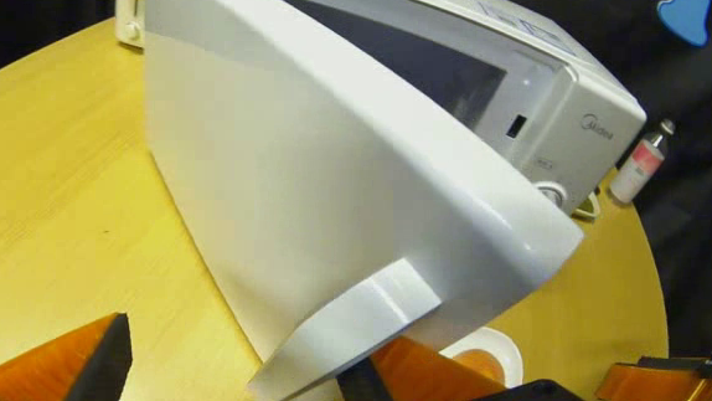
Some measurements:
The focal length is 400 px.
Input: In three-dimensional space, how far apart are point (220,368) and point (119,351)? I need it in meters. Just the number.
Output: 0.165
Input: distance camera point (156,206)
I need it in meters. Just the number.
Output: 0.339
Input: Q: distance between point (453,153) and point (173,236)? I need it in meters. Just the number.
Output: 0.287
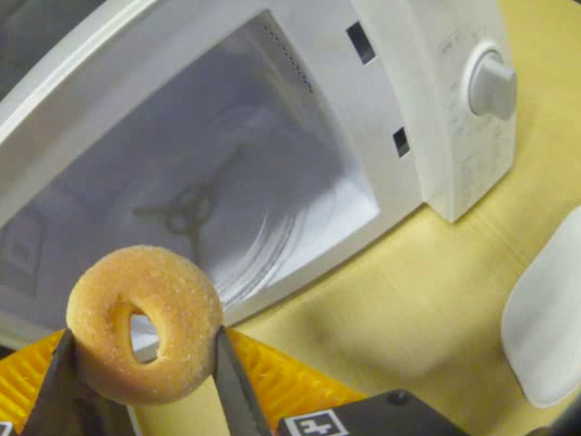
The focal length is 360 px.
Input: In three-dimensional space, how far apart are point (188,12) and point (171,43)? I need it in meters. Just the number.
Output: 0.015
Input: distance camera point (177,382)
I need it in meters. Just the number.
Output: 0.116
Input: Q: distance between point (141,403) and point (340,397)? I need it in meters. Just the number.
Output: 0.075
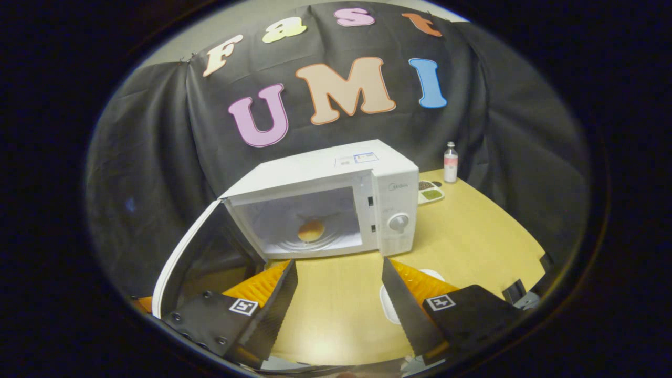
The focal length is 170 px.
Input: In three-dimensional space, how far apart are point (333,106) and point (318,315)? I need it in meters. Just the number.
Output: 0.765
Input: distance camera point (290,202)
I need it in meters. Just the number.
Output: 0.627
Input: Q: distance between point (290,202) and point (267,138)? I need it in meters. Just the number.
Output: 0.342
